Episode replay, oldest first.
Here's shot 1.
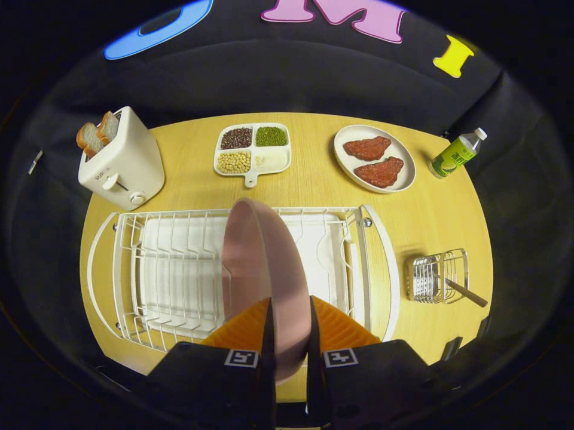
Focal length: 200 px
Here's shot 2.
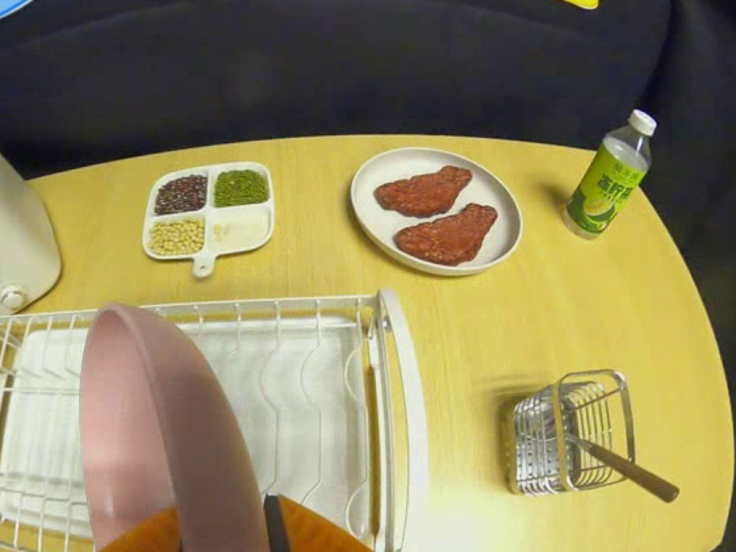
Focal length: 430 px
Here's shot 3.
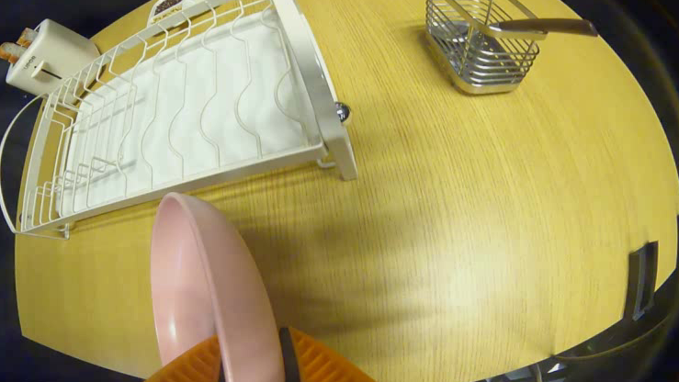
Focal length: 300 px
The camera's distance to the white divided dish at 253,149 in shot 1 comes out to 14.4 inches.
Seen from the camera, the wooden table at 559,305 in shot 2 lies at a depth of 17.9 inches.
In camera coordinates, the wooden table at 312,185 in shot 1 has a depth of 14.2 inches.
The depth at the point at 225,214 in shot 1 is 12.3 inches.
